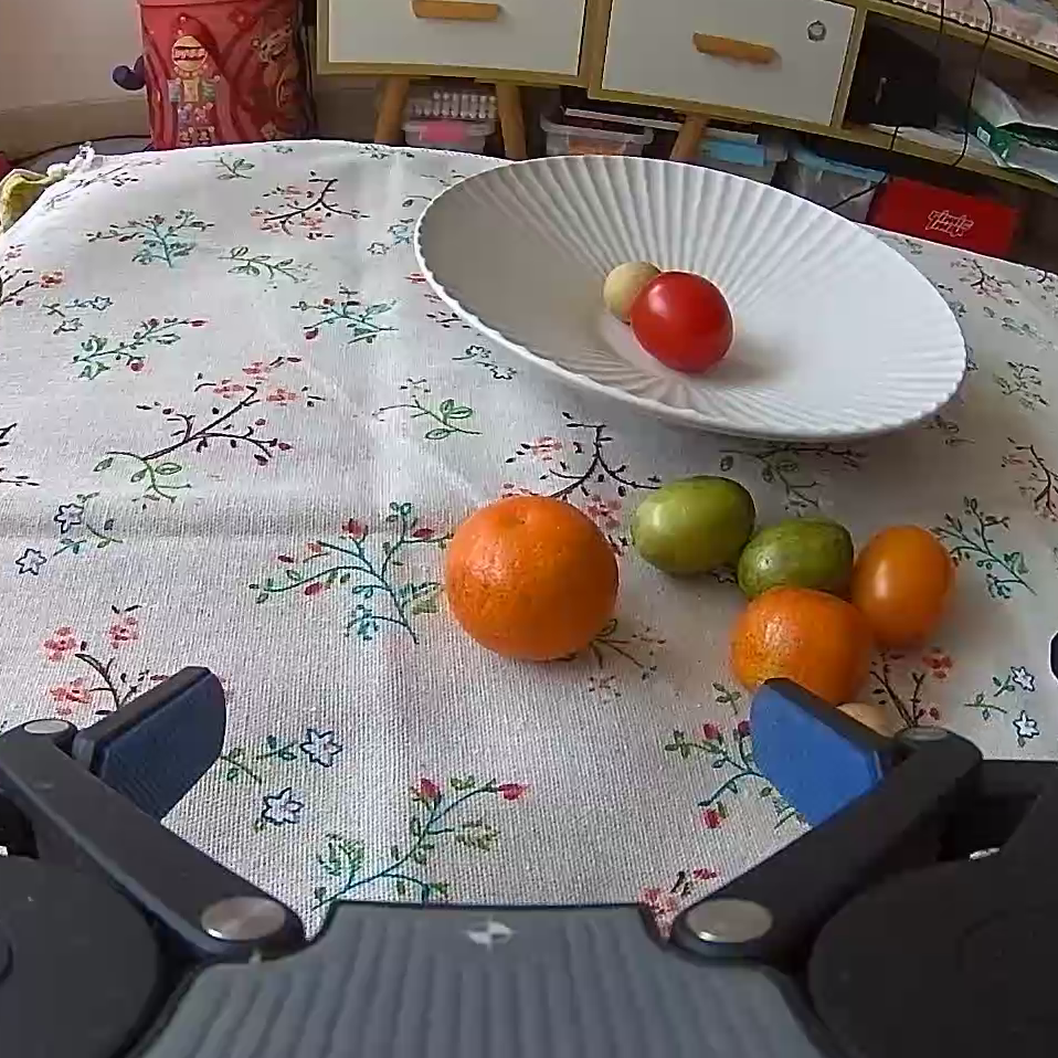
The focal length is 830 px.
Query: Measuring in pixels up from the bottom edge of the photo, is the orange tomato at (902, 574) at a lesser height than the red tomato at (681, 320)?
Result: yes
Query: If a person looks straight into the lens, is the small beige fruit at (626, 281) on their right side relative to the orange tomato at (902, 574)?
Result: yes
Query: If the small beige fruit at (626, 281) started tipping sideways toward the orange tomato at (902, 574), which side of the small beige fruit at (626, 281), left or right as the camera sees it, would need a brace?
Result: right
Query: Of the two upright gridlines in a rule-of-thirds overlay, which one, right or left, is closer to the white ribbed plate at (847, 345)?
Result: right
